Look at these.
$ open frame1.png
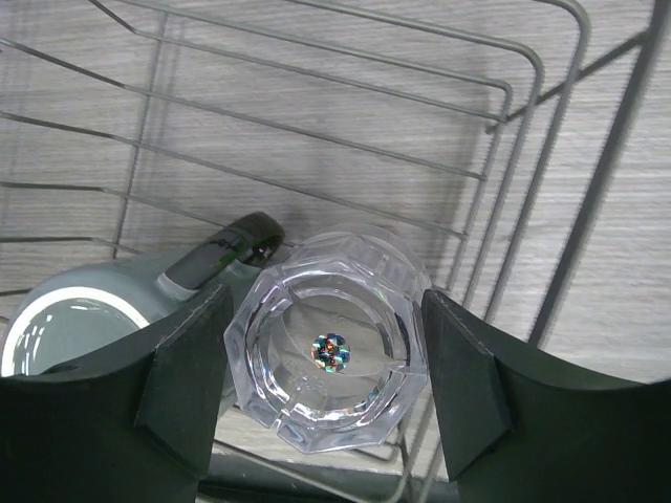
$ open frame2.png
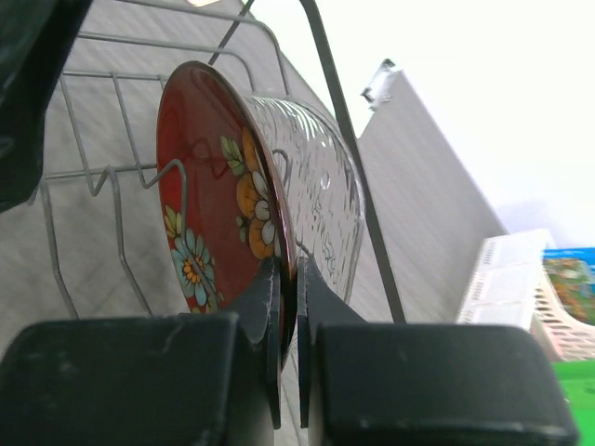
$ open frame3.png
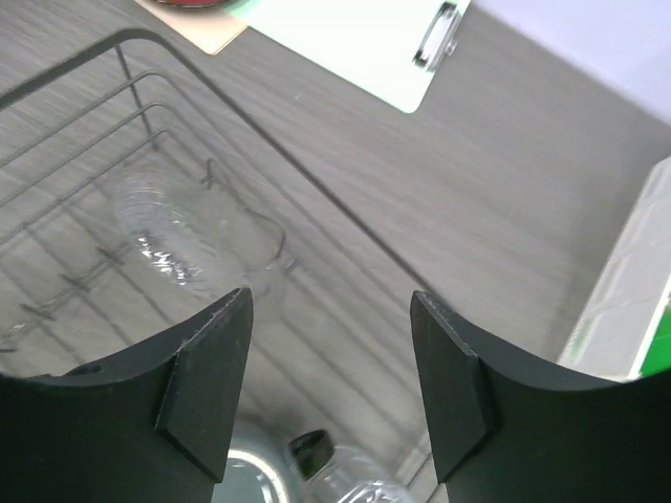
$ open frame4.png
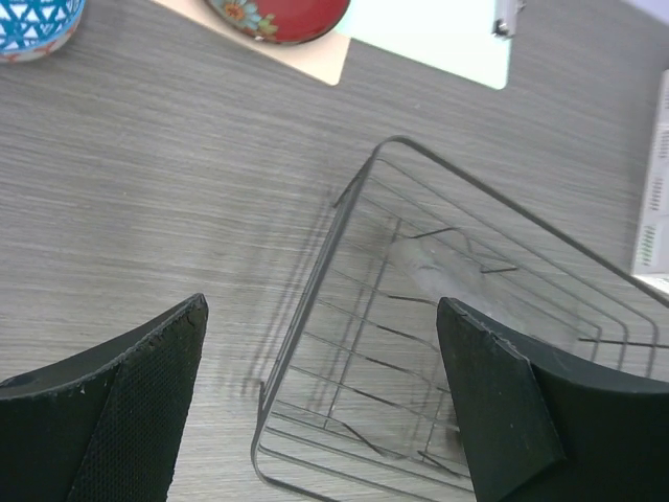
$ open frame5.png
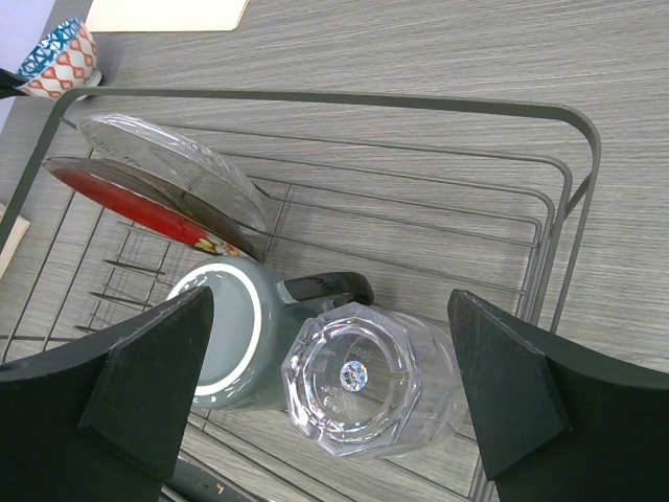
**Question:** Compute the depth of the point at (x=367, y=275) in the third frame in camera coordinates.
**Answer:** 387 millimeters.

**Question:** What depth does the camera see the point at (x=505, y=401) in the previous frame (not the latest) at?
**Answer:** 94 millimeters.

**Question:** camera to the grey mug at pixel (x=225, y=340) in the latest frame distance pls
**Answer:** 210 millimeters.

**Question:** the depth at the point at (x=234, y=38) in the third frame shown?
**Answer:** 426 millimeters.

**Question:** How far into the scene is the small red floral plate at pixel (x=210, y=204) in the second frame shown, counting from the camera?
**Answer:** 177 millimeters.

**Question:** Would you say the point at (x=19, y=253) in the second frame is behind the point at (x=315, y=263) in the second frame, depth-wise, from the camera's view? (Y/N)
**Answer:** Y.

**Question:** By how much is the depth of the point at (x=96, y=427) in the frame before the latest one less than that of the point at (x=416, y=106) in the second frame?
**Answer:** 497 millimeters.

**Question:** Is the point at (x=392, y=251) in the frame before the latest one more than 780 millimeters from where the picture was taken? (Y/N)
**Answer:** N.

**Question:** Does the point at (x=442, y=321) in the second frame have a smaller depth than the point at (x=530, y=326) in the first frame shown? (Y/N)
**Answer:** N.

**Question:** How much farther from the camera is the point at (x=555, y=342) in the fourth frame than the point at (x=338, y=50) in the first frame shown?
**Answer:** 257 millimeters.

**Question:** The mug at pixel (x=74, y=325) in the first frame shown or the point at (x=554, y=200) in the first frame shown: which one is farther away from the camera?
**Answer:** The point at (x=554, y=200) in the first frame shown.

